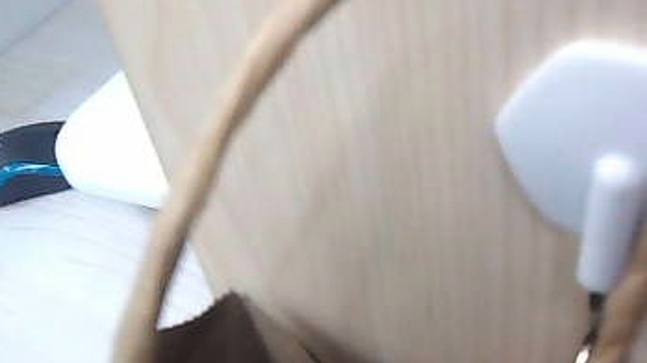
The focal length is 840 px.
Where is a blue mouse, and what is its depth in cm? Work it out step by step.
Pixel: (13, 165)
Opposite edges: (8, 130), (26, 196)
Size in pixels = sqrt((26 - 8)^2 + (196 - 130)^2) = 68 px
Actual size: about 4.9 cm
Depth = focal length * actual size / size in pixels = 840 * 4.9 / 68 = 60.5 cm
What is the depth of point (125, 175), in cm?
48.9
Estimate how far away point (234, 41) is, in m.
0.129
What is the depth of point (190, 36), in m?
0.135
